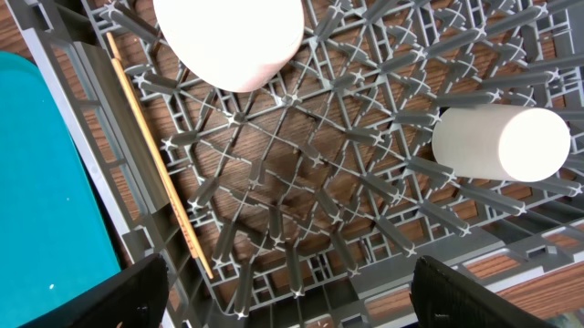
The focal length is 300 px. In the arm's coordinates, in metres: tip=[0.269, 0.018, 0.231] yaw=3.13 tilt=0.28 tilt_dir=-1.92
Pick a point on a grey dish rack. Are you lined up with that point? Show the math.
Grey dish rack: at (301, 183)
Going straight down, the gripper lands at: (270, 160)
Gap right in the picture ~ 0.035 m
Gap up in the picture ~ -0.027 m
Picture right, in the arm's axes = (cos(yaw), sin(yaw)) = (cos(3.13), sin(3.13)) = (-1.000, 0.012)
Picture up, in the arm's axes = (-sin(yaw), cos(yaw)) = (-0.012, -1.000)
Move = gap right * picture right + gap up * picture up = 0.035 * (-1.000, 0.012) + (-0.027) * (-0.012, -1.000) = (-0.035, 0.027) m
Goal = tip + move = (0.269, 0.018) + (-0.035, 0.027) = (0.234, 0.045) m
Distance to move = sqrt((-0.035)**2 + 0.027**2) = 0.044 m
Lined up (within 0.02 m)? 0.044 >= 0.02, so no
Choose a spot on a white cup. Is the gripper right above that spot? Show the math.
White cup: at (501, 143)
Going straight down, the gripper lands at: (270, 160)
Gap right in the picture ~ 0.173 m
Gap up in the picture ~ 0.029 m
Picture right, in the arm's axes = (cos(yaw), sin(yaw)) = (cos(3.13), sin(3.13)) = (-1.000, 0.012)
Picture up, in the arm's axes = (-sin(yaw), cos(yaw)) = (-0.012, -1.000)
Move = gap right * picture right + gap up * picture up = 0.173 * (-1.000, 0.012) + 0.029 * (-0.012, -1.000) = (-0.173, -0.027) m
Goal = tip + move = (0.269, 0.018) + (-0.173, -0.027) = (0.096, -0.009) m
Distance to move = sqrt((-0.173)**2 + (-0.027)**2) = 0.175 m
Lined up (within 0.02 m)? 0.175 >= 0.02, so no
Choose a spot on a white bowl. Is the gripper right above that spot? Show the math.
White bowl: at (229, 37)
Going straight down, the gripper lands at: (270, 160)
Gap right in the picture ~ -0.030 m
Gap up in the picture ~ 0.101 m
Picture right, in the arm's axes = (cos(yaw), sin(yaw)) = (cos(3.13), sin(3.13)) = (-1.000, 0.012)
Picture up, in the arm's axes = (-sin(yaw), cos(yaw)) = (-0.012, -1.000)
Move = gap right * picture right + gap up * picture up = -0.030 * (-1.000, 0.012) + 0.101 * (-0.012, -1.000) = (0.029, -0.101) m
Goal = tip + move = (0.269, 0.018) + (0.029, -0.101) = (0.298, -0.083) m
Distance to move = sqrt(0.029**2 + (-0.101)**2) = 0.105 m
Lined up (within 0.02 m)? 0.105 >= 0.02, so no
